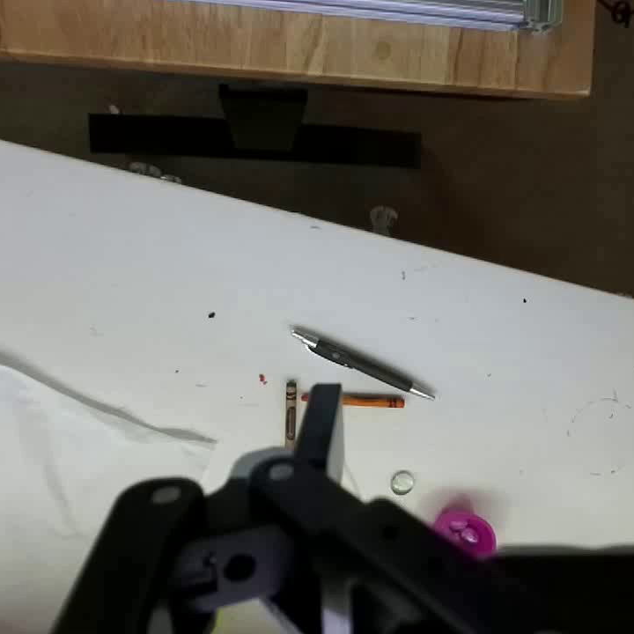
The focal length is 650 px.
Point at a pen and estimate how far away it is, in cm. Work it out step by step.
Pixel: (362, 364)
Opposite edges: (291, 332), (432, 398)
Apparent span = sqrt((432 - 291)^2 + (398 - 332)^2) = 156 px
True span ≈ 13.6 cm
Depth = focal length * true span / apparent span = 650 * 13.6 / 156 = 56.7 cm
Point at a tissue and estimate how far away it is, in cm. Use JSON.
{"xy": [22, 492], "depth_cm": 51.7}
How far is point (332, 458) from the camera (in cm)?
13.1
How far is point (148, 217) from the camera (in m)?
0.51
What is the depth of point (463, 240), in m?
1.39
